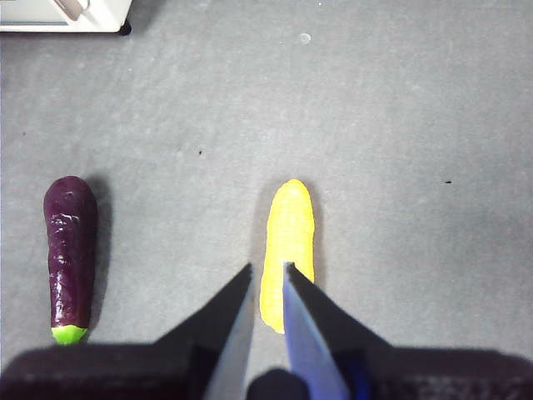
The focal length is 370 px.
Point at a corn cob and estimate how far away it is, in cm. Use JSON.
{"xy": [287, 250], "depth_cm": 30.5}
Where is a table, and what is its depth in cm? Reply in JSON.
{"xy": [400, 125], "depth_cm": 37.7}
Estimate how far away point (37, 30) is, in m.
0.442
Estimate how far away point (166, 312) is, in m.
0.339
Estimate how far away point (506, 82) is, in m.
0.379
